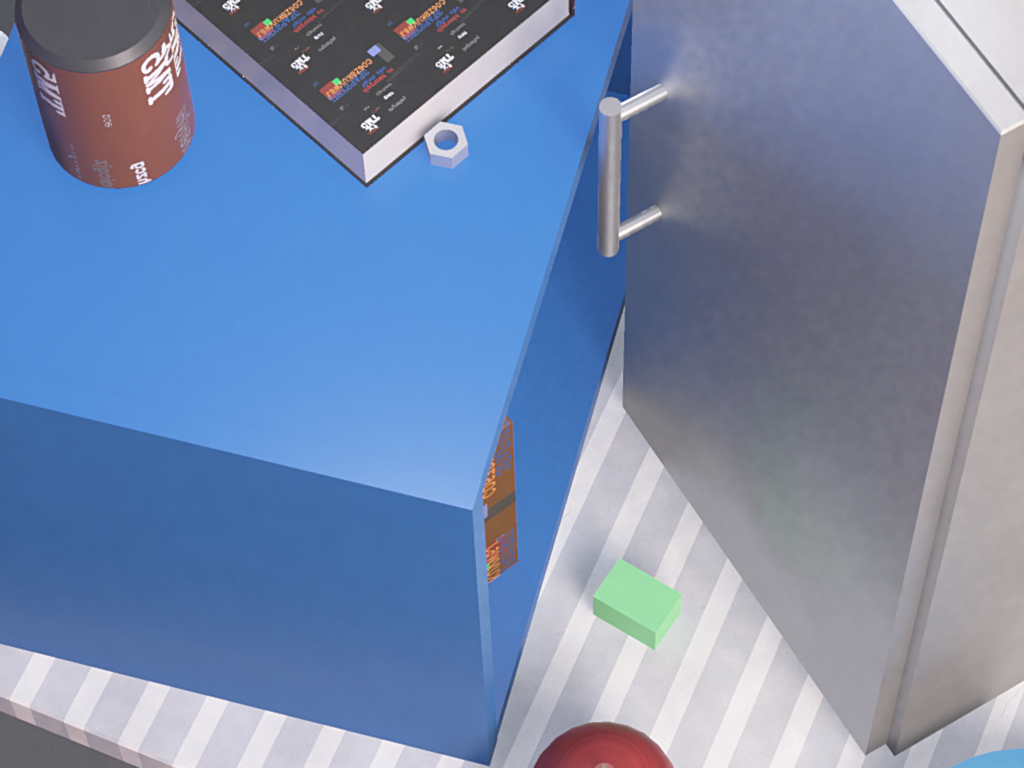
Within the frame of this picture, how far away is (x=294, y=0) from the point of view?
5.098ft

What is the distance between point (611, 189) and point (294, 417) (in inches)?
7.87

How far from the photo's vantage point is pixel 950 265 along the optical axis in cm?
128.4

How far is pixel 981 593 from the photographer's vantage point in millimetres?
1587

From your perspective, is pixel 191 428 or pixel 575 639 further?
pixel 575 639

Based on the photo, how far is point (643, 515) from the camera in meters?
1.811

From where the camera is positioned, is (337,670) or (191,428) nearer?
(191,428)

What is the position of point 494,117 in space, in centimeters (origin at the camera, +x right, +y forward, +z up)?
(-0.9, 155.7, 13.3)

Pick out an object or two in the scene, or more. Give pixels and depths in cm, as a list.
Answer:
- can (109, 86): 145.8 cm

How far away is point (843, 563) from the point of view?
160.4 centimetres

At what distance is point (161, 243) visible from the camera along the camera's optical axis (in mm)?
1525

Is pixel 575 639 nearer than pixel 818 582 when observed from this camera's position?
No

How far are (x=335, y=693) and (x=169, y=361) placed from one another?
28.6 cm

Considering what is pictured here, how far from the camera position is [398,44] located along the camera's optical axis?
1.540 metres

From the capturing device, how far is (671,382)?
1.727 metres

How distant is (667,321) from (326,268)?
9.39 inches

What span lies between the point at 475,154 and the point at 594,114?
0.209ft

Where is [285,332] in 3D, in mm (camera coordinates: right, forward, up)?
(-109, 1500, 25)
